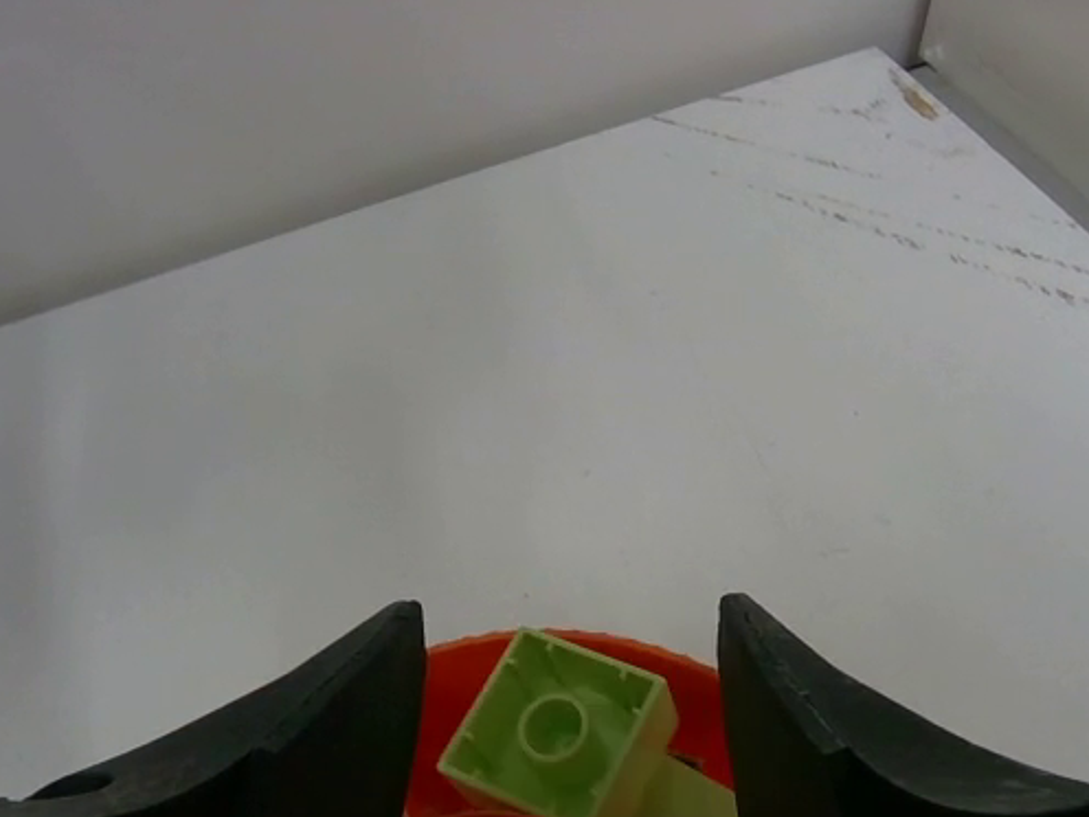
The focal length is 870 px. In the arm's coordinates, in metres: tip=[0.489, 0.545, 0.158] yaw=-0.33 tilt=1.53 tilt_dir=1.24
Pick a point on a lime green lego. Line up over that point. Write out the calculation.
Lime green lego: at (565, 734)
Where the gripper would land: (583, 671)
Error right in the picture ≈ -0.003 m
Error up in the picture ≈ -0.012 m
Picture right, in the arm's axes = (cos(yaw), sin(yaw)) = (cos(-0.33), sin(-0.33)) = (0.946, -0.324)
Picture up, in the arm's axes = (-sin(yaw), cos(yaw)) = (0.324, 0.946)
Move = error right · picture right + error up · picture up = -0.003 · (0.946, -0.324) + (-0.012) · (0.324, 0.946) = (-0.007, -0.010) m
Goal = tip + move = (0.489, 0.545) + (-0.007, -0.010) = (0.482, 0.535) m
Length of the move = √((-0.007)² + (-0.010)²) = 0.012 m
Lined up before moving (within 0.02 m)? 0.012 < 0.02, so yes
